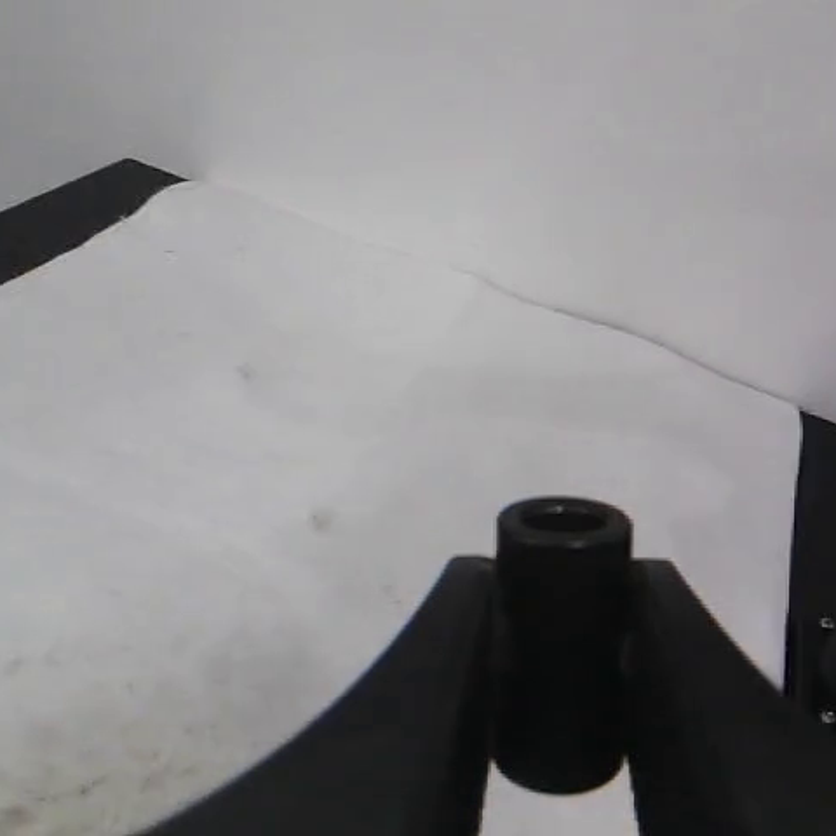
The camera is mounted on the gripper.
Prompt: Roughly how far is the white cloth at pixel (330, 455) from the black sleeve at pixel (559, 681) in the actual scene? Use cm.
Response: Around 47.1 cm

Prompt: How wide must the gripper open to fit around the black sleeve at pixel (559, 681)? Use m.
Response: Around 0.015 m

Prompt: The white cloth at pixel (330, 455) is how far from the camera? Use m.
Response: Around 0.553 m

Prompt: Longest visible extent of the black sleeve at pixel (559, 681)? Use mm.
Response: Around 35 mm

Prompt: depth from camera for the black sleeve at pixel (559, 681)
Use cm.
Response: Around 10.3 cm

